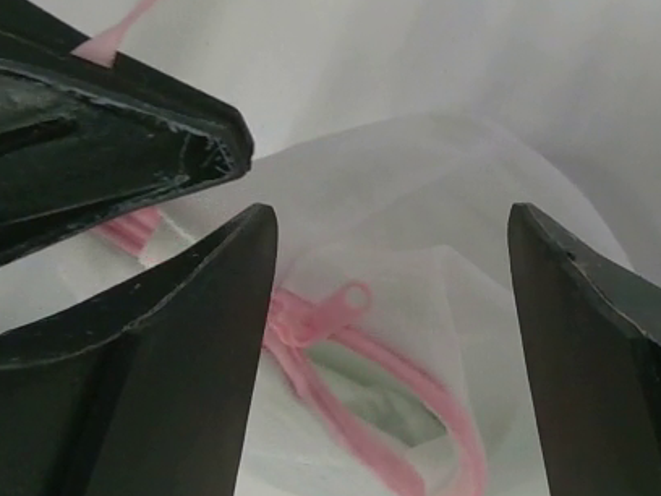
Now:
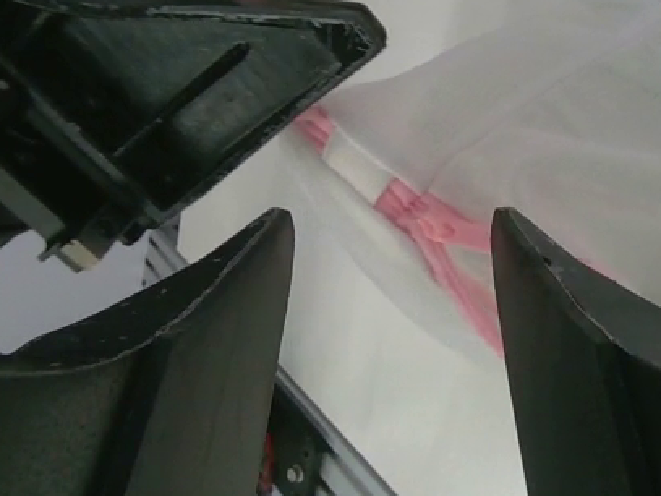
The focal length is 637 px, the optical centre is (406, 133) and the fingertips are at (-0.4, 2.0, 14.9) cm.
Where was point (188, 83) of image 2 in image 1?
out of view
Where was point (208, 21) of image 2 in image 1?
[26, 84]
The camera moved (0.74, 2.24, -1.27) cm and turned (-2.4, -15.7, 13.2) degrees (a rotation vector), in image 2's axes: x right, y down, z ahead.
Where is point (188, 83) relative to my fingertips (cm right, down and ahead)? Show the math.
Match in image 1: out of view, so can't triangulate
Estimated depth ≈ 17.5 cm
Right of the camera = (x − centre x) × depth ÷ focal length = (188 − 406) × 17.5 ÷ 637 = -6.0 cm
Down from the camera = (y − centre y) × depth ÷ focal length = (83 − 133) × 17.5 ÷ 637 = -1.4 cm
From the fingertips = (right, down, depth) − fingertips = (-6.0, -1.4, 17.5) − (-0.4, 2.0, 14.9) = (-5.6, -3.4, 2.6) cm
Between the fingers? no
